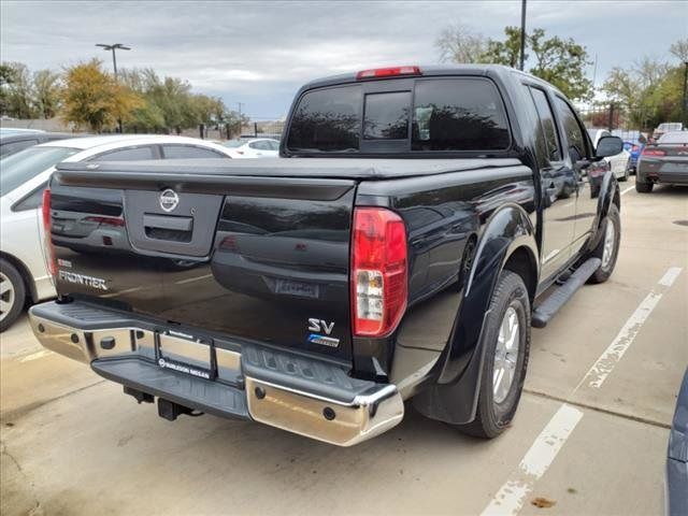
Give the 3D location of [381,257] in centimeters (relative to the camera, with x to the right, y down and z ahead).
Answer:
(13, 0, 202)

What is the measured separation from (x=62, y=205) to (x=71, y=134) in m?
4.79

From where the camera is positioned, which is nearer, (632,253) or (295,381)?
(295,381)

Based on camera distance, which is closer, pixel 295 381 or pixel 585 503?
pixel 295 381

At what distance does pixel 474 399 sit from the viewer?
8.67ft

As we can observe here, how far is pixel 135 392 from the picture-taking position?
113 inches

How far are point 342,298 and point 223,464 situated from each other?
1.52 meters

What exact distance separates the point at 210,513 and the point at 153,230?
133cm

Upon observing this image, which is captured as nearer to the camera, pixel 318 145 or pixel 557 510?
pixel 557 510

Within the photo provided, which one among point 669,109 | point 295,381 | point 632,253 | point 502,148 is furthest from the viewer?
point 669,109

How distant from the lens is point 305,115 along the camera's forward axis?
14.6 feet

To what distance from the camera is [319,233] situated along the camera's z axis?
210cm

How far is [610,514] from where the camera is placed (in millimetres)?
2570

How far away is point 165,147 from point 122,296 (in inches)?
142

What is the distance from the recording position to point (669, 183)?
13.4 m

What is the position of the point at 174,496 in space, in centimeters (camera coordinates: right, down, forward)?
(-83, 116, 280)

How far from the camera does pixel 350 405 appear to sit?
6.59ft

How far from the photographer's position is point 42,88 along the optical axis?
5159cm

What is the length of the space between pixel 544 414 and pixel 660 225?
321 inches

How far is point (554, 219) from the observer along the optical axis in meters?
3.93

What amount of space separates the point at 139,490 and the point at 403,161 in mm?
2128

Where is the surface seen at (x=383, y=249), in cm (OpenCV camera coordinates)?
(14, -3, 201)

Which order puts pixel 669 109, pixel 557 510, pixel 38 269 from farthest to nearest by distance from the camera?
pixel 669 109, pixel 38 269, pixel 557 510
